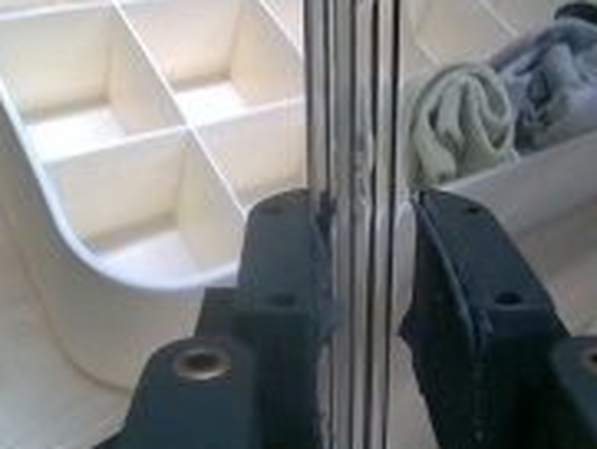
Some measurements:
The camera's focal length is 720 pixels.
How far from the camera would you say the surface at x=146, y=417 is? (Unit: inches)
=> It's 2.5 in away.
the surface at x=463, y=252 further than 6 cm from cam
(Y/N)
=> Y
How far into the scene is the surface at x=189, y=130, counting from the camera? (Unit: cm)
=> Approximately 23.1 cm.
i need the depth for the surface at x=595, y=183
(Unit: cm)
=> Depth: 27.3 cm.
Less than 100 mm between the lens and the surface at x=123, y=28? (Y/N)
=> N
